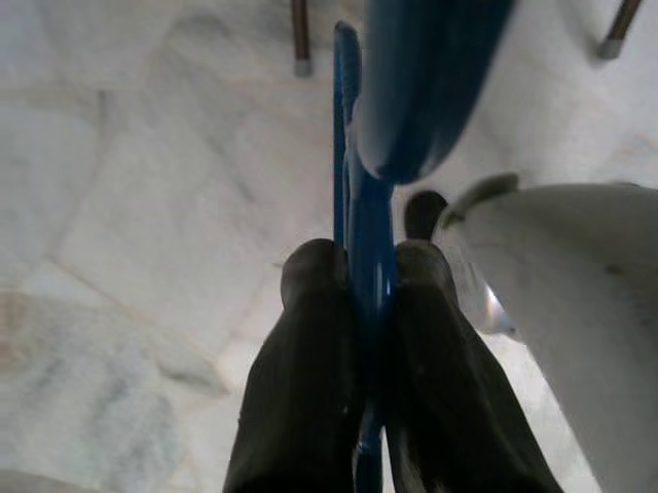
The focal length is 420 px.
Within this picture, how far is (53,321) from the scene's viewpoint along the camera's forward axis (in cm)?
68.5

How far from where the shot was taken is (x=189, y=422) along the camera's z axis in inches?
26.71

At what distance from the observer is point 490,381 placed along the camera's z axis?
61mm

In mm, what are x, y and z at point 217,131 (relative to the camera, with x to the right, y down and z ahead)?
(-168, -164, 612)

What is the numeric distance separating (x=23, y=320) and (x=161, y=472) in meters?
0.341

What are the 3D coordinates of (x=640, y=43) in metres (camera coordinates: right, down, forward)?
(0.400, -0.262, 0.547)

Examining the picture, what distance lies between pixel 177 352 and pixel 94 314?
0.151 metres

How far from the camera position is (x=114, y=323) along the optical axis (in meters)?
0.673

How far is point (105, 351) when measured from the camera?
68.1 centimetres

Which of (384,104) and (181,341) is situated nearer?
(384,104)

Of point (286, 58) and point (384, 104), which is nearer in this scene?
point (384, 104)

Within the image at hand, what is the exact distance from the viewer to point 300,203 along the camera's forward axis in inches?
24.07

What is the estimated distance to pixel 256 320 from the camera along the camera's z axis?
643 mm

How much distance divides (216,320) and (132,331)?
144 millimetres

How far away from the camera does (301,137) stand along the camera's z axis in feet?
1.964

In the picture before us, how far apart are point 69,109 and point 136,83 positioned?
0.380 feet

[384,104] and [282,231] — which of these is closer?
[384,104]
